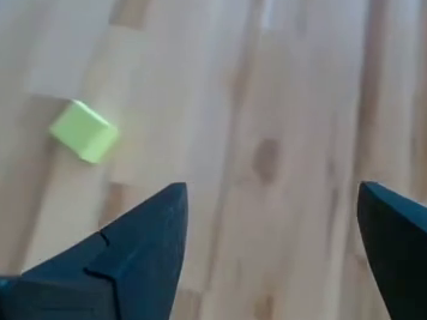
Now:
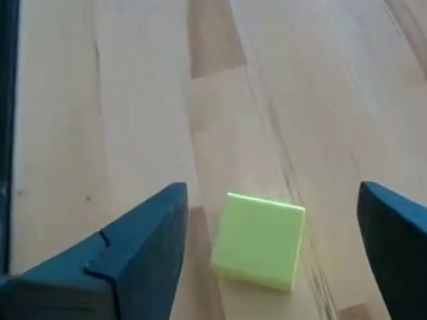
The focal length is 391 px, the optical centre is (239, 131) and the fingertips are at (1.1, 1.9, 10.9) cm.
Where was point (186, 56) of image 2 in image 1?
[111, 9]
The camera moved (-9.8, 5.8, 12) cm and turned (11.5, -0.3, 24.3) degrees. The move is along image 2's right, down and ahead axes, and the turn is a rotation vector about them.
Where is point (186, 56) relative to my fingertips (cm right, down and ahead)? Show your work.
In image 1: (111, 9)
Lens distortion: small
Without the rotation = (111, 9) rotated by (-11.5, 0.3, -24.3) degrees = (95, 149)
Disparity in y = 149 − 56 = 93 px
Pixels from centre = 149 − 131 = 18 px
Depth = (focal length × move down − pixels from centre × move ahead) ÷ disparity = (391 × 5.8 − 18 × 12) ÷ 93 = (2267.8 − 216) ÷ 93 = 2051.8 ÷ 93 = 22.1 cm
Right of the camera = (x − centre x) × depth ÷ focal length = (186 − 239) × 22.1 ÷ 391 = -3.0 cm
Down from the camera = (y − centre y) × depth ÷ focal length = (56 − 131) × 22.1 ÷ 391 = -4.2 cm
Offset = (right, down, depth) − fingertips = (-3.0, -4.2, 22.1) − (1.1, 1.9, 10.9) = (-4.1, -6.1, 11.2) cm
Between the fingers? no
